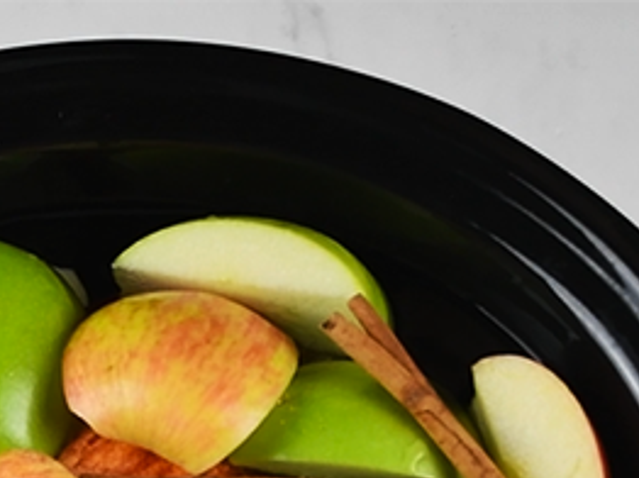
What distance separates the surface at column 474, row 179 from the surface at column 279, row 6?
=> 10 inches.
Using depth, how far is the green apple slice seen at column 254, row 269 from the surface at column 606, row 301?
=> 4 inches.
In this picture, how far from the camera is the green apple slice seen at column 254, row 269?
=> 32 inches.
